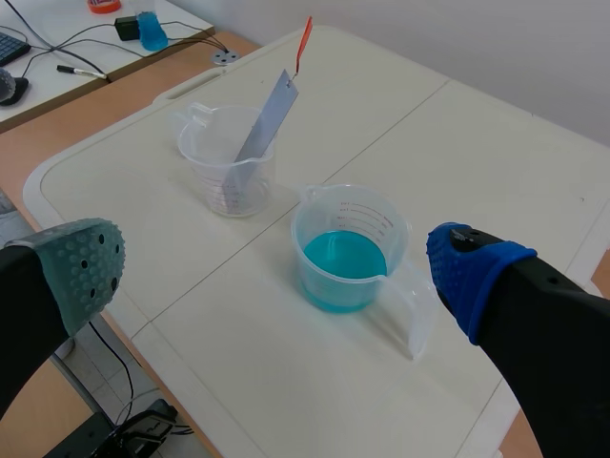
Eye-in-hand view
The blue solution near <342, 259> is how far from the camera?
Around 0.35 metres

Along the viewing direction, how far away is point <483, 218>?
Around 0.42 metres

closest to cam between point <461, 402> and point <393, 70>?
Point <461, 402>

What is the depth value of point <498, 319>?
Around 0.09 metres

What is the distance between the camera and point <43, 224>?
Around 0.40 metres

